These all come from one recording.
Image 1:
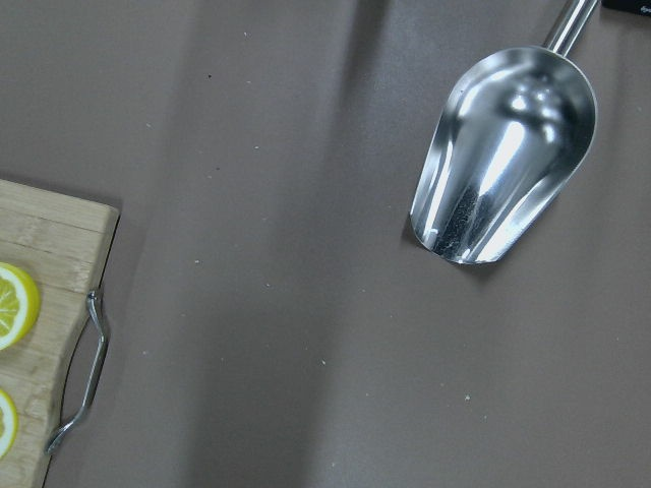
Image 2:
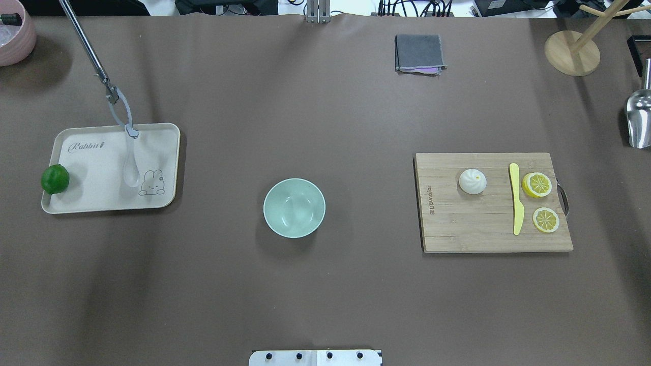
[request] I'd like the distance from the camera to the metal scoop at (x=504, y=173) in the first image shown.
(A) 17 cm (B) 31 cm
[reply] (B)
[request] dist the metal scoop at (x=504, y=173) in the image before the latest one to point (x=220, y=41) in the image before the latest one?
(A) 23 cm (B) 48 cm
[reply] (A)
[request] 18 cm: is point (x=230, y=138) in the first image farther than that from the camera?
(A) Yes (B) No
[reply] (A)
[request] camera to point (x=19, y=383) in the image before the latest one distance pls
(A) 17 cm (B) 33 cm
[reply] (B)
